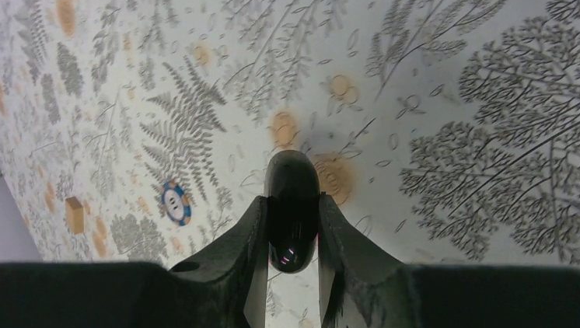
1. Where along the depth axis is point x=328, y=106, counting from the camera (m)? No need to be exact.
0.17
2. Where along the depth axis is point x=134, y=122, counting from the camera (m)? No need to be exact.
0.30
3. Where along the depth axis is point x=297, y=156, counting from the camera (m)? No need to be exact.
0.15
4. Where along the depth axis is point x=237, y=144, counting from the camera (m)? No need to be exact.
0.22
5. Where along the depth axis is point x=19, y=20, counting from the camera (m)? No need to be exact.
0.42
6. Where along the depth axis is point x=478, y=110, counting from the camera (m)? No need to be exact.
0.13
